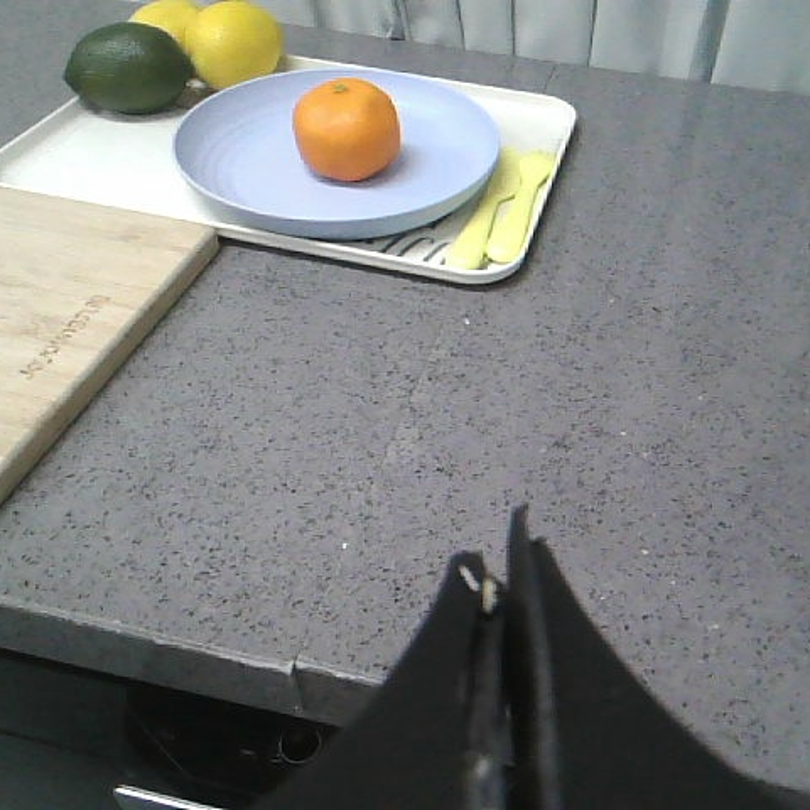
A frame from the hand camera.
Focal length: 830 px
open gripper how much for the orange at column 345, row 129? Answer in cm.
7.1 centimeters
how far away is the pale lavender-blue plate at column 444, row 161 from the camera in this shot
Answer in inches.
24.1 inches
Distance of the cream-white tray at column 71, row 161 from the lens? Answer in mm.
598 millimeters
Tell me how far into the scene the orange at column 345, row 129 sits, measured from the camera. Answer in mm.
547 millimeters
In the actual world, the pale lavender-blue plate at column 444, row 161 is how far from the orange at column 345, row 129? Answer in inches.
3.5 inches
